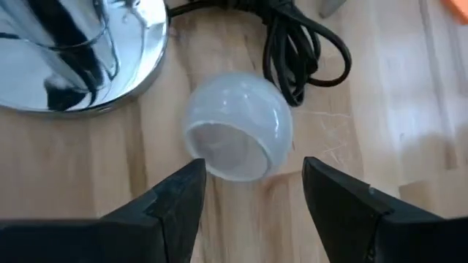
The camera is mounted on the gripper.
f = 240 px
How much should the hand move in the plane perpendicular to the gripper's axis to point right at the small white frosted lightbulb?
Answer: Left: 0.9 cm; up: 1.4 cm
What is the remaining forward travel for the fingers to reach the small white frosted lightbulb?
Answer: 0.9 cm
